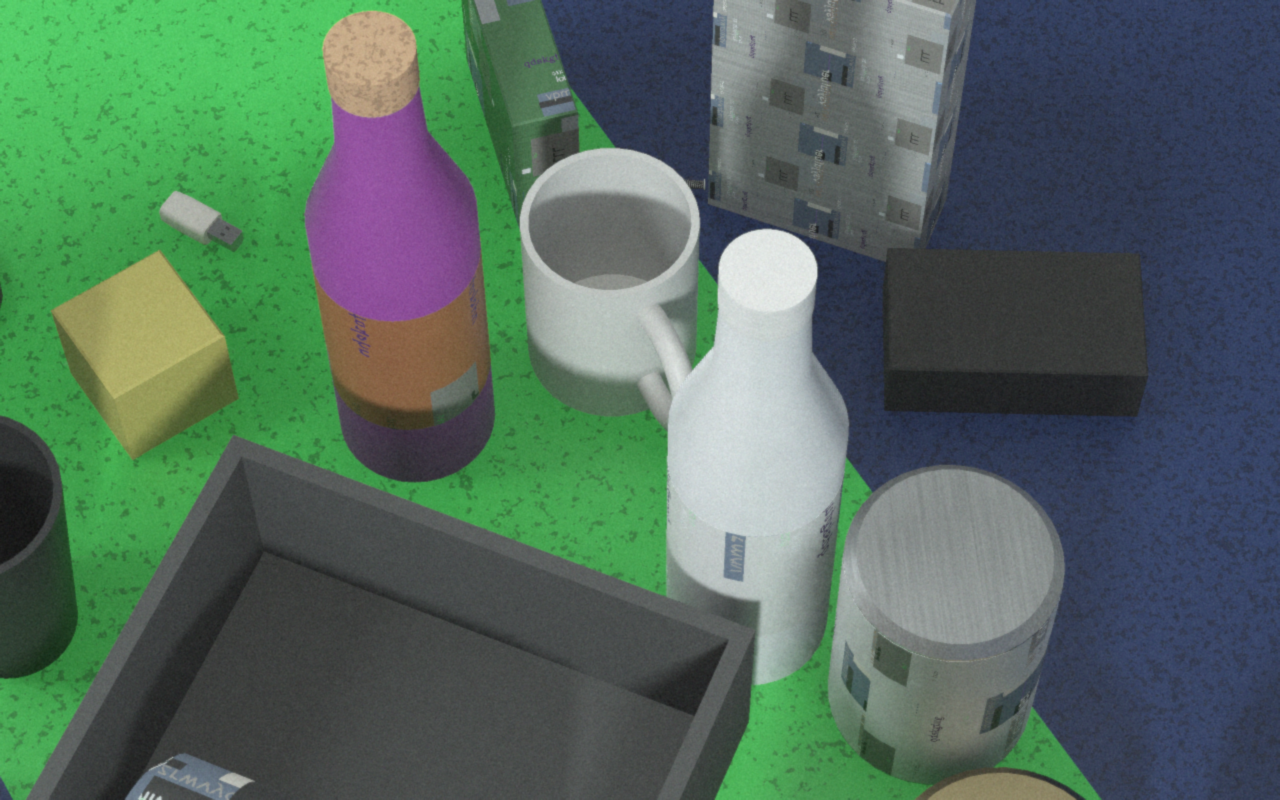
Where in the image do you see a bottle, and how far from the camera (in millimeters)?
(759, 460), 963 millimeters

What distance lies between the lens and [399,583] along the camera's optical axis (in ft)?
3.584

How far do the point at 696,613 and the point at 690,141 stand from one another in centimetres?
26.5

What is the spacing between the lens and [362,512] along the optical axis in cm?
105.5

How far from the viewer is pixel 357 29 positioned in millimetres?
958

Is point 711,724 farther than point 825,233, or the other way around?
point 825,233

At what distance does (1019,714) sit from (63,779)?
1.083 feet

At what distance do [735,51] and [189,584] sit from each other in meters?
0.282

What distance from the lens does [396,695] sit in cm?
108.8

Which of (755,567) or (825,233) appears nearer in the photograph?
(755,567)

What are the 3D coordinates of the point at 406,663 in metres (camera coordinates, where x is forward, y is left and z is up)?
(1.095, 0.086, -0.097)

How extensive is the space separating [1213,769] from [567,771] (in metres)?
0.233

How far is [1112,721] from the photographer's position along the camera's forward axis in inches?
42.75

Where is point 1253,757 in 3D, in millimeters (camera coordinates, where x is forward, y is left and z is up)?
(1078, -222, -129)

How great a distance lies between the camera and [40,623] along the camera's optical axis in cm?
106.3

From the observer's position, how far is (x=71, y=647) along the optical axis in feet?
3.614

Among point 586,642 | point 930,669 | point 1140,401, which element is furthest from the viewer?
point 1140,401

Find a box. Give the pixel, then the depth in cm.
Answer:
(1013, 332), 113.4 cm

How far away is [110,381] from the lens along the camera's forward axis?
1105 mm
